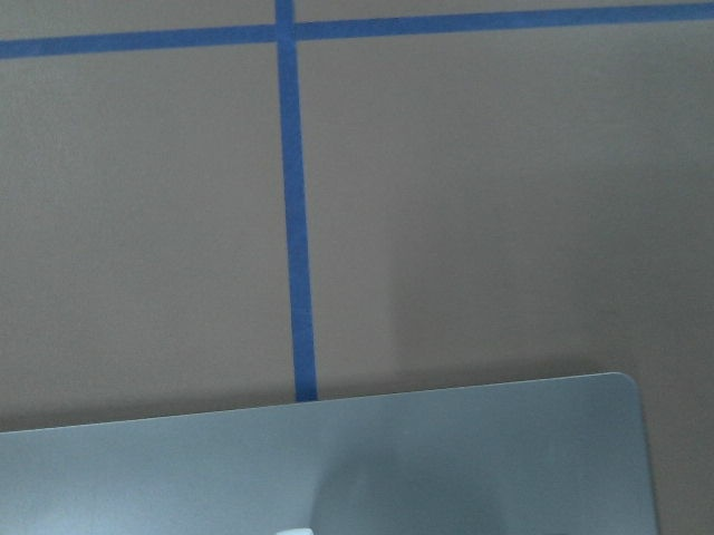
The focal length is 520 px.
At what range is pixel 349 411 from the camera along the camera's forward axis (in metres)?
0.23

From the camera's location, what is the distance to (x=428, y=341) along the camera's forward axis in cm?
24.7

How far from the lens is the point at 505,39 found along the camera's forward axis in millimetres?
270

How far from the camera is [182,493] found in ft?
0.74

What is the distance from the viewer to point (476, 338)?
9.77 inches

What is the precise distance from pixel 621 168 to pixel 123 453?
273 mm

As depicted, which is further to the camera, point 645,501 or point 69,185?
point 69,185

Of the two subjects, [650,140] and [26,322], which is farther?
[650,140]

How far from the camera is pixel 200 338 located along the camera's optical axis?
0.802 ft

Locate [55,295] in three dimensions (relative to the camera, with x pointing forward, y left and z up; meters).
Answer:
(0.245, 0.143, -0.012)

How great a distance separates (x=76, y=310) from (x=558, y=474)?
9.22 inches

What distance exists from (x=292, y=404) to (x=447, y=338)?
7.9 cm

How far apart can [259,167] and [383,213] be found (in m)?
0.07

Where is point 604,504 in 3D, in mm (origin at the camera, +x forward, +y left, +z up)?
(229, -110, -104)

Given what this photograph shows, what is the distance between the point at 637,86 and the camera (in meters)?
0.27

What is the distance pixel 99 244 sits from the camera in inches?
9.82

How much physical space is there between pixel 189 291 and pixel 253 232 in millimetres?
42

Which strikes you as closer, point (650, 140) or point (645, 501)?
point (645, 501)

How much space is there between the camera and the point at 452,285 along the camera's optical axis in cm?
25.2

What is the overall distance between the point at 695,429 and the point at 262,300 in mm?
214

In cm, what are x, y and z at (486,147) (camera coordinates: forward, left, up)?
(26.2, -6.6, 6.2)
